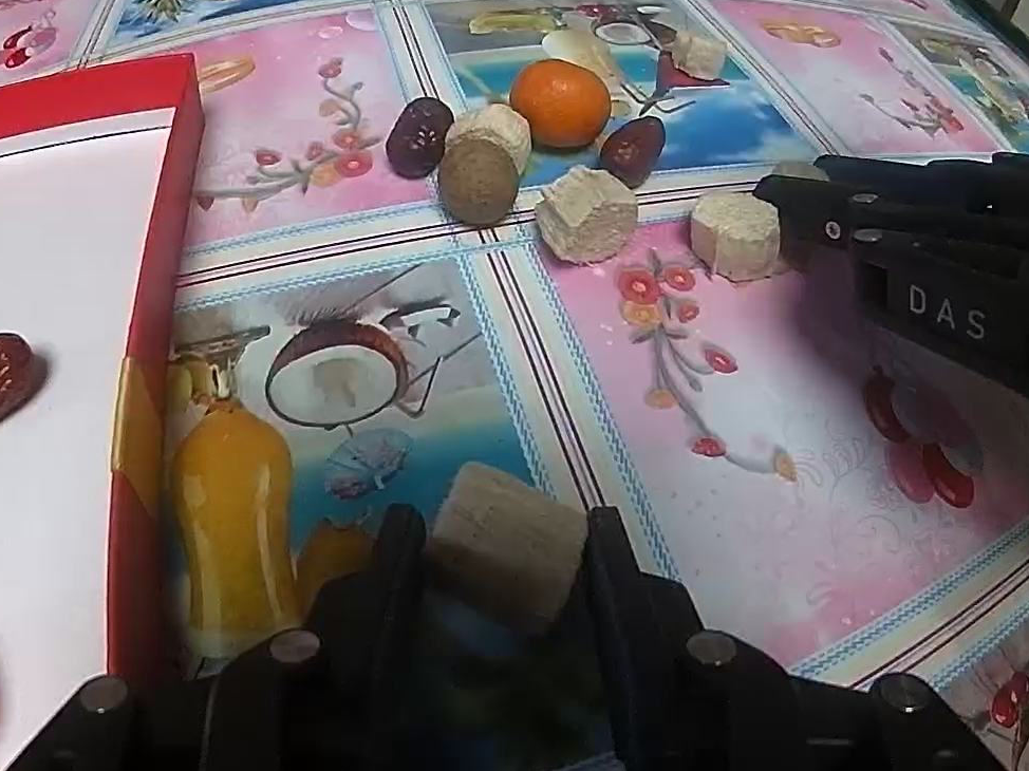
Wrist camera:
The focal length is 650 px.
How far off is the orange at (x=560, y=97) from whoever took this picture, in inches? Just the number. 7.2
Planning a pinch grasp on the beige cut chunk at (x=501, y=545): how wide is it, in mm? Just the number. 26
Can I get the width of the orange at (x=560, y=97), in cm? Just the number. 3.0
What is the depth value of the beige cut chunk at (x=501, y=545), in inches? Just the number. 4.2
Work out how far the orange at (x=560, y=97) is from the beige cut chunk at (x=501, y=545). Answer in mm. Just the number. 134
